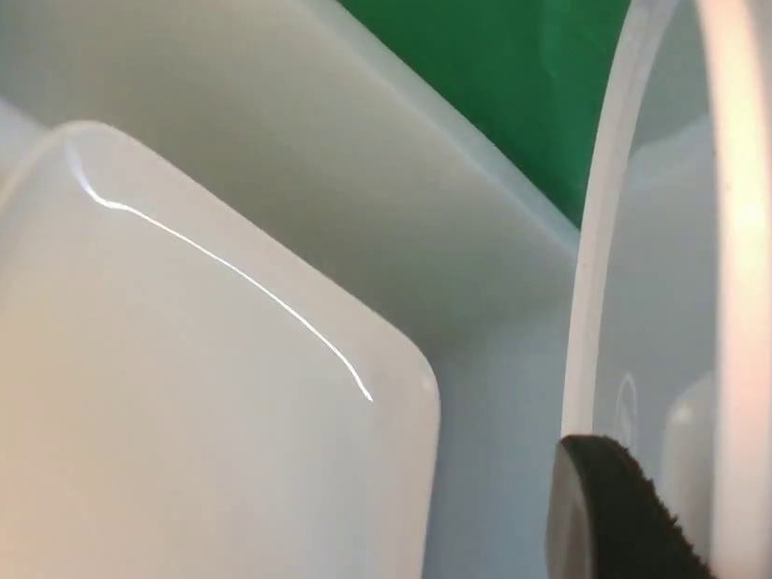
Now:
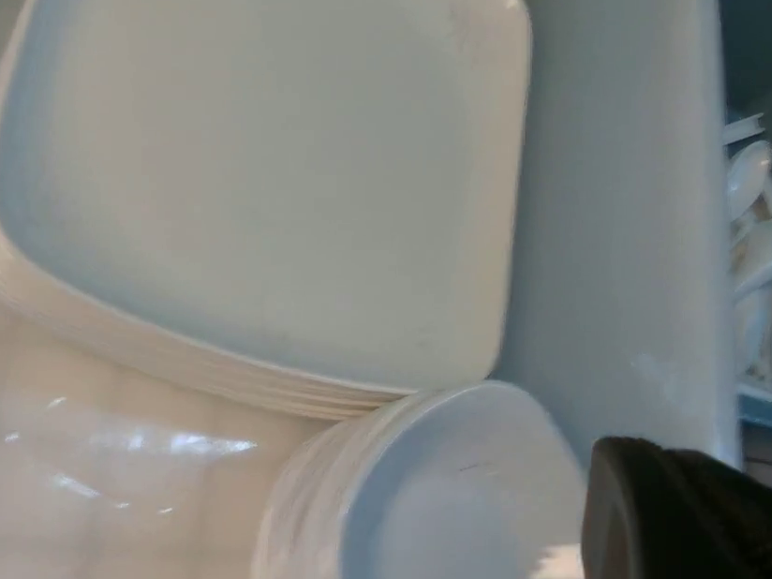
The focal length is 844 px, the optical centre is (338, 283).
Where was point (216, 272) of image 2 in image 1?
out of view
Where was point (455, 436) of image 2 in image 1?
out of view
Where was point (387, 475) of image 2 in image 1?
out of view
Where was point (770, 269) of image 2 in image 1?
out of view
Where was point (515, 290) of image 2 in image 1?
out of view
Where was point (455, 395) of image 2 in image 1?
out of view
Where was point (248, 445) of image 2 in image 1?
out of view
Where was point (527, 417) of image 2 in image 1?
out of view
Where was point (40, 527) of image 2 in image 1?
out of view
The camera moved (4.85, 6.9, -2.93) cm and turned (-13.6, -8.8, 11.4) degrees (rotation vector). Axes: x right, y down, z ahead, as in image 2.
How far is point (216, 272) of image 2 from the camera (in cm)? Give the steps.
In image 1: out of view, so can't triangulate
Estimated depth ≈ 36.9 cm
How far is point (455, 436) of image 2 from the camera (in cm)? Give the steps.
In image 1: out of view, so can't triangulate
Estimated depth ≈ 34.1 cm
